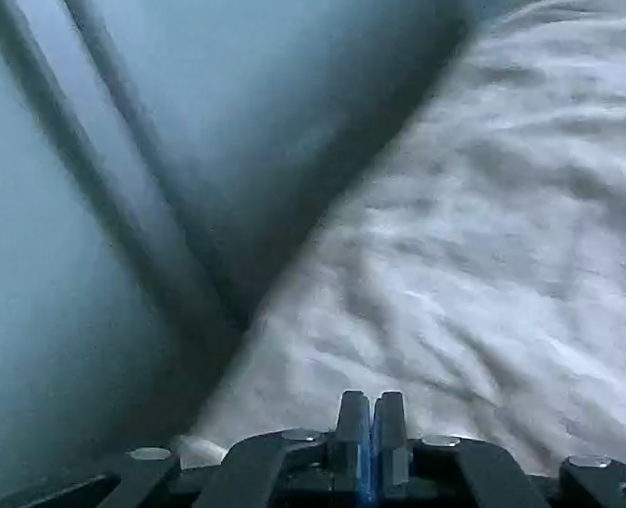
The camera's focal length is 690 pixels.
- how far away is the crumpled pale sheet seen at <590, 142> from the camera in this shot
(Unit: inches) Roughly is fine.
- About 9 inches from the camera.
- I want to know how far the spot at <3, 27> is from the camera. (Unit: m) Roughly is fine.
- 0.39 meters or so.
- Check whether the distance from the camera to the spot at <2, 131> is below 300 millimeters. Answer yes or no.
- no
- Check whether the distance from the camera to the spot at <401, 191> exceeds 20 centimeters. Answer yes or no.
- yes
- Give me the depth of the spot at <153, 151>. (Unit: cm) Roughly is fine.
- Close to 53 centimeters.
